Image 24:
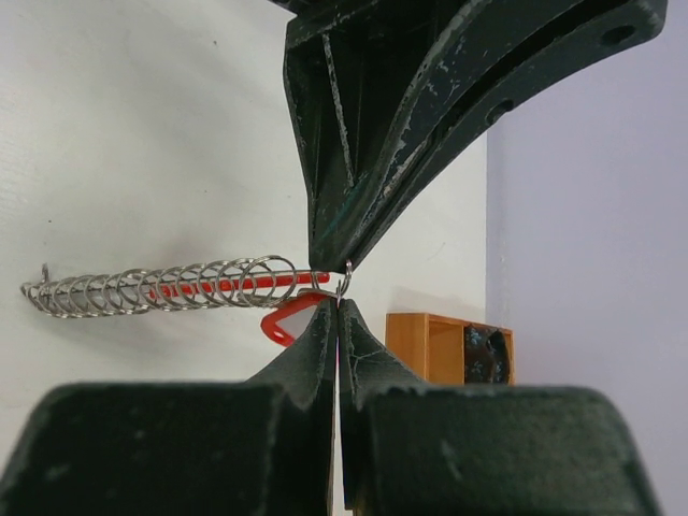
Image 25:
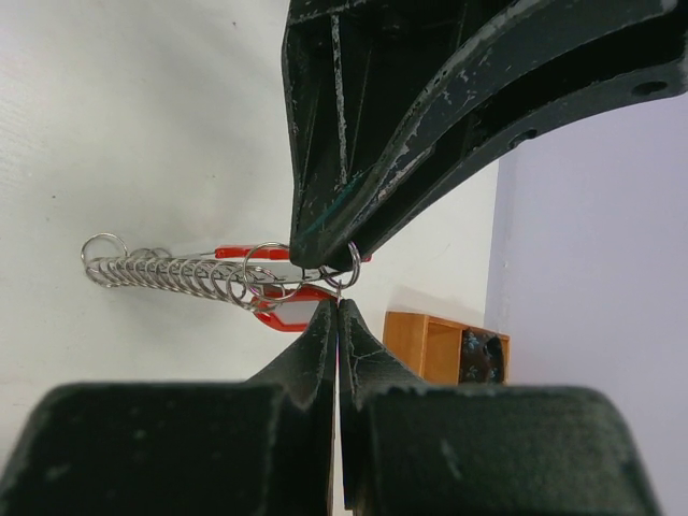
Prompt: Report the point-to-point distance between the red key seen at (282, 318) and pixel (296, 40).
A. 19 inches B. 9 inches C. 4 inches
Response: C. 4 inches

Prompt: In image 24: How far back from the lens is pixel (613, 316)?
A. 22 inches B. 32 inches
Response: A. 22 inches

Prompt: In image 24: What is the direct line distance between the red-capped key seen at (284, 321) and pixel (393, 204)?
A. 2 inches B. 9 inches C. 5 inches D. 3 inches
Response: D. 3 inches

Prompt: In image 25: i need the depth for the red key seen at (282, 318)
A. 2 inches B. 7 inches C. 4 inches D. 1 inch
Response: B. 7 inches

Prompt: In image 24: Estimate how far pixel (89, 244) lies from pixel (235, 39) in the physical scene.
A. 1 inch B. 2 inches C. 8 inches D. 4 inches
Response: C. 8 inches

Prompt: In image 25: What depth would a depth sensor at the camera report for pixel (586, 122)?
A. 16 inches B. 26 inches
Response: B. 26 inches

